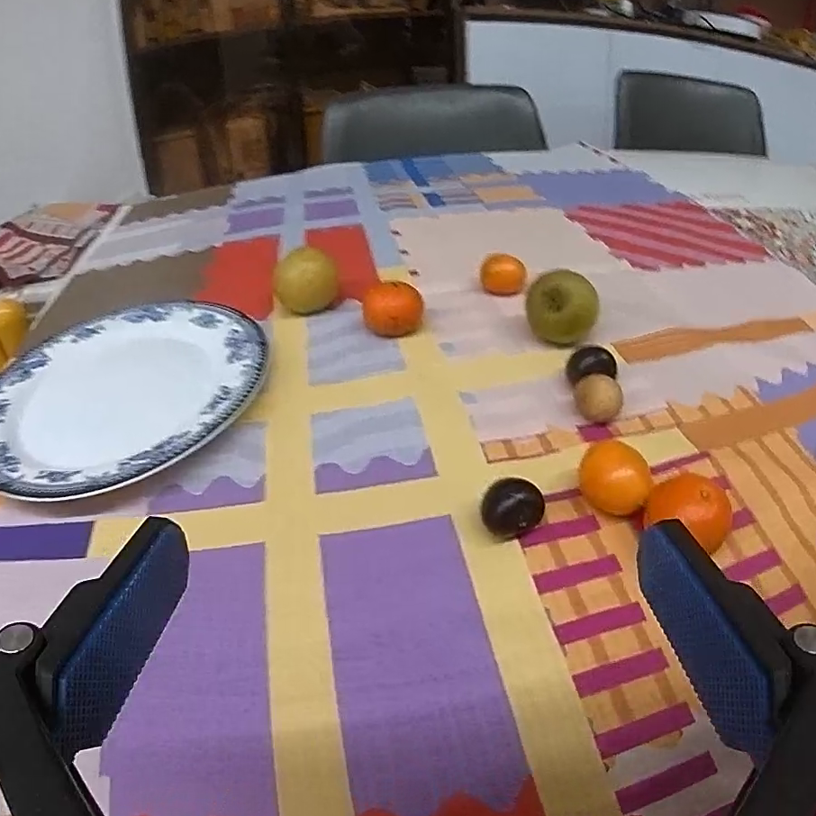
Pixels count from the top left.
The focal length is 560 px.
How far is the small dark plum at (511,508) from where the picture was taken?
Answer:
~0.226 m
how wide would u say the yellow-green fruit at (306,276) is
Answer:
~0.046 m
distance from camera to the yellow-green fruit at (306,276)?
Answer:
~0.384 m
